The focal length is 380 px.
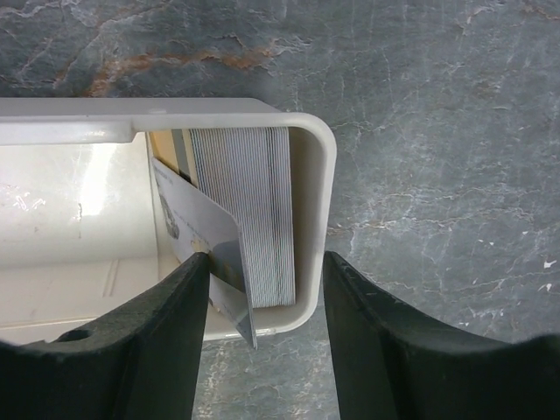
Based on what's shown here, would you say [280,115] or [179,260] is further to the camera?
[179,260]

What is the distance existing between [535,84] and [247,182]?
183mm

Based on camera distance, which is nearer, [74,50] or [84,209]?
[74,50]

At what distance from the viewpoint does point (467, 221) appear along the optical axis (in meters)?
0.25

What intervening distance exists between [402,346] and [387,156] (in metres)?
0.17

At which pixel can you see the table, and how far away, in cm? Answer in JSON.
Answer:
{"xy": [463, 131], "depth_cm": 21.7}

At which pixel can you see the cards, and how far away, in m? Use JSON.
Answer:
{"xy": [243, 193], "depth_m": 0.141}

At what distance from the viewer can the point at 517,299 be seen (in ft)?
0.99

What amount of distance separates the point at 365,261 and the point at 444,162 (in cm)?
7.7

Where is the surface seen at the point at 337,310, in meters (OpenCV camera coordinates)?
(0.017, 0.029, 0.112)

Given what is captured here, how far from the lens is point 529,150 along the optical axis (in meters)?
0.24

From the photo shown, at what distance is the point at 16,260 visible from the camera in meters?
0.18

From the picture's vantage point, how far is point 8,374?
0.04m

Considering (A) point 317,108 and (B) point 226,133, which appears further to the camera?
(A) point 317,108

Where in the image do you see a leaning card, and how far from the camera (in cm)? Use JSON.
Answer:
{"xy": [194, 223], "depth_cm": 15.1}

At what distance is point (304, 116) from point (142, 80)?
83 millimetres

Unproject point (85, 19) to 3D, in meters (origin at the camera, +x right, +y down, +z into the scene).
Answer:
(-0.079, -0.077, 0.150)

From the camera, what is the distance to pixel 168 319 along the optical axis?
8.3 centimetres

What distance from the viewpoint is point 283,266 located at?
15.9 centimetres

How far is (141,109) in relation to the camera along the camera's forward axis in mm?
130

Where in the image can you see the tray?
[25,108]
